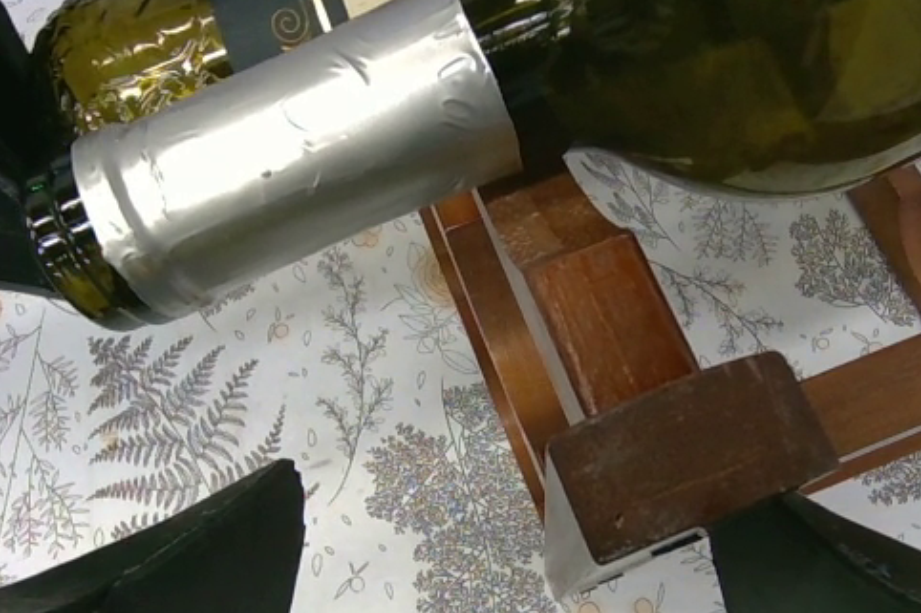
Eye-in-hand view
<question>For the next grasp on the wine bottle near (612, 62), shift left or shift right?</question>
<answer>right</answer>
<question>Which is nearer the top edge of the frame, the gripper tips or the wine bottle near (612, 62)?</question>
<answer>the wine bottle near (612, 62)</answer>
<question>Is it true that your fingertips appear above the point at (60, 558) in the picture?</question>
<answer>yes</answer>
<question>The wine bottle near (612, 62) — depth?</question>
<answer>10.6 cm</answer>
